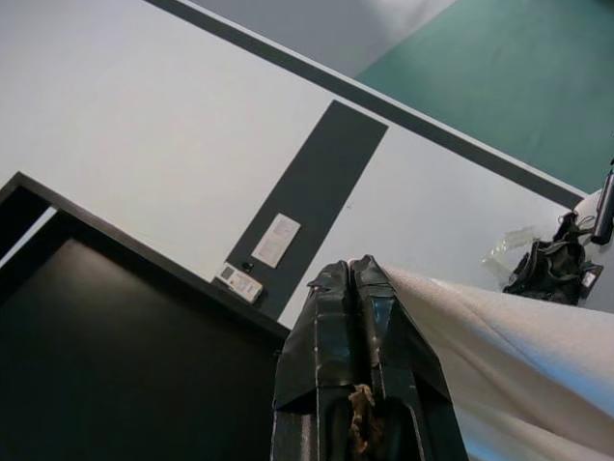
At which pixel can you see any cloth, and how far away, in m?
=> (501, 358), 0.099 m
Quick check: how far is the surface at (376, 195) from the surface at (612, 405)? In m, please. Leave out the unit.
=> 1.105
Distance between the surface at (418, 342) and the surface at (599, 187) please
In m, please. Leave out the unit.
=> 1.469
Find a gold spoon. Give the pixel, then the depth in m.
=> not visible
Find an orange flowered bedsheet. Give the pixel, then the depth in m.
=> no orange flowered bedsheet in view
